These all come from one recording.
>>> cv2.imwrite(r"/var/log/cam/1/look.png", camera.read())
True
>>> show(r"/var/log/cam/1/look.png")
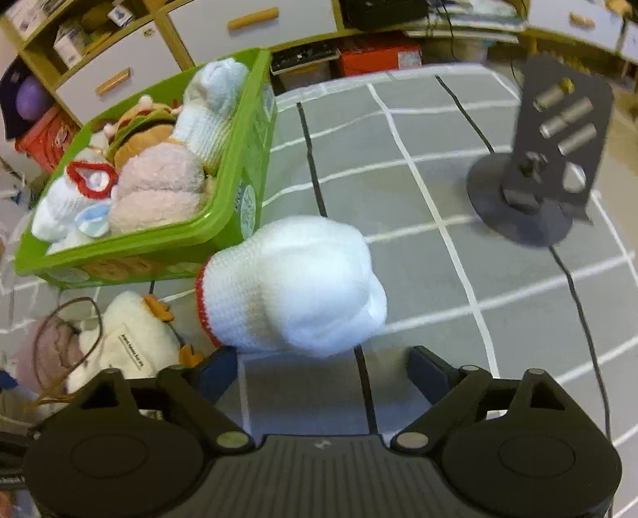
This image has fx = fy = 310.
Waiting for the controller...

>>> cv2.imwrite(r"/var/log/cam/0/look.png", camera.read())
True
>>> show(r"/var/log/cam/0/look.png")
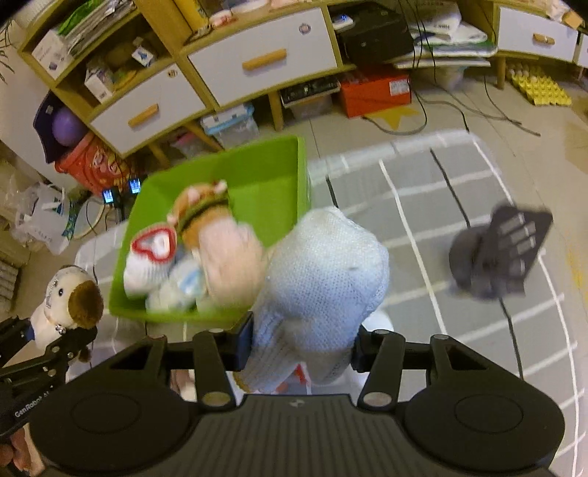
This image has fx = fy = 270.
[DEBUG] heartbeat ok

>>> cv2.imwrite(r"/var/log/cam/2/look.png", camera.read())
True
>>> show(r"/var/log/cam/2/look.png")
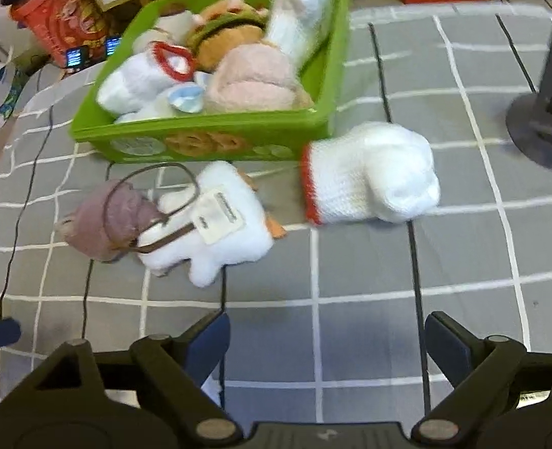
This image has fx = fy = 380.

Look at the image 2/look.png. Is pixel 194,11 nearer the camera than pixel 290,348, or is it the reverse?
When pixel 194,11 and pixel 290,348 are compared by distance to the camera, the closer is pixel 290,348.
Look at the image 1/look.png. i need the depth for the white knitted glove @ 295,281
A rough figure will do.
Measured from the camera, the white knitted glove @ 295,281 is 12 cm away.
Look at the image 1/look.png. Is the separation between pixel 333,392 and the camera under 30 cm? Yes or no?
Yes
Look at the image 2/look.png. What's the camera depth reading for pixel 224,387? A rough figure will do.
Measured from the camera, pixel 224,387 is 25 cm away.
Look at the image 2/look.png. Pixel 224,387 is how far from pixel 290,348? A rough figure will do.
Pixel 290,348 and pixel 224,387 sit about 6 cm from each other.
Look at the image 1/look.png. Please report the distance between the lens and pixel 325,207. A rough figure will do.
Pixel 325,207 lies at roughly 21 cm from the camera.
